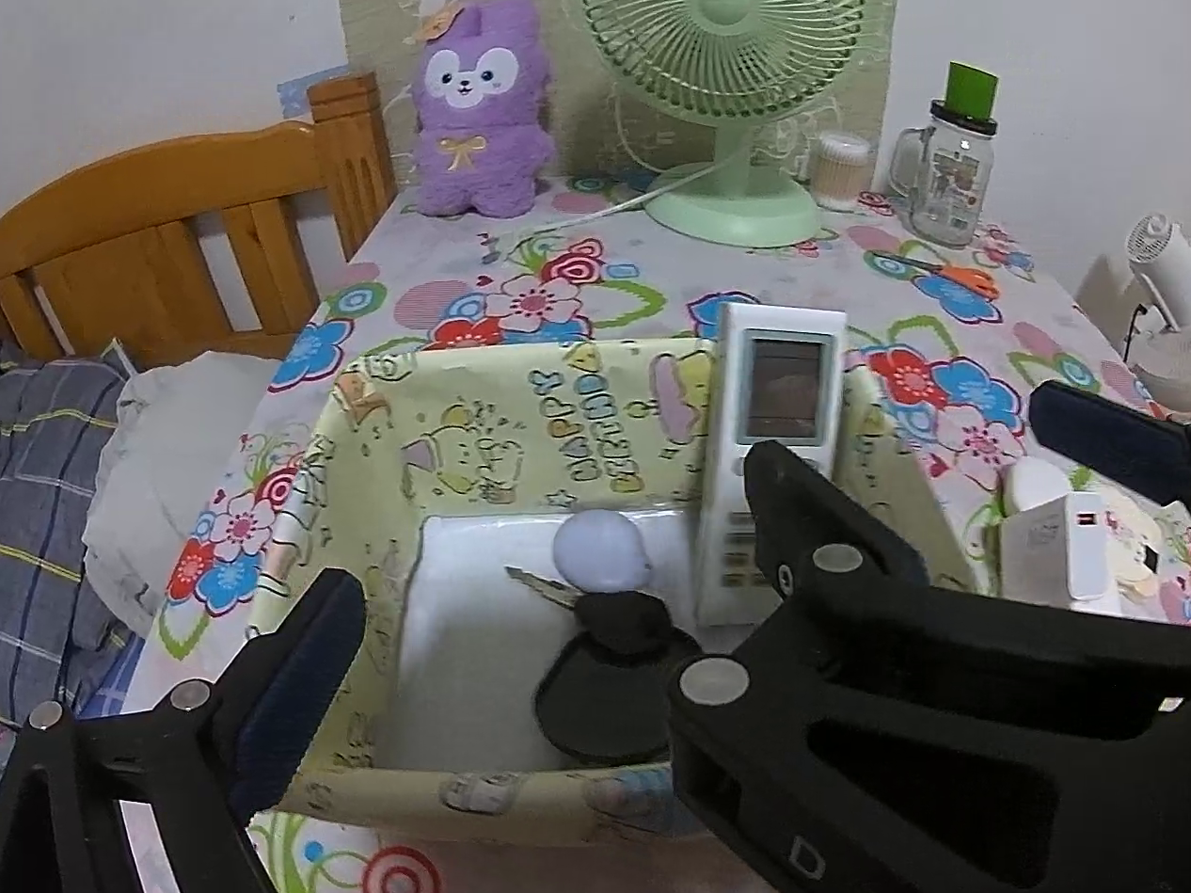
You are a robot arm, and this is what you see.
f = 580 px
0.7 in wide hole, the pale lilac ball located at [603, 554] pass or not
Yes or no?
Answer: No
Compare the depth of the key located at [612, 625] and the purple plush located at [481, 107]; which is closer to the camera? Tell me briefly.
Answer: Looks like the key.
From the camera's point of view, which is nearer: the white charger located at [1064, 550] or the cotton swab jar located at [843, 159]? Tell me briefly.
Answer: The white charger is in front.
Compute the depth of the yellow cartoon-print box located at [481, 437] in camera coordinates. I need it in inches. Tell me briefly.
Answer: 8.9 in, roughly.
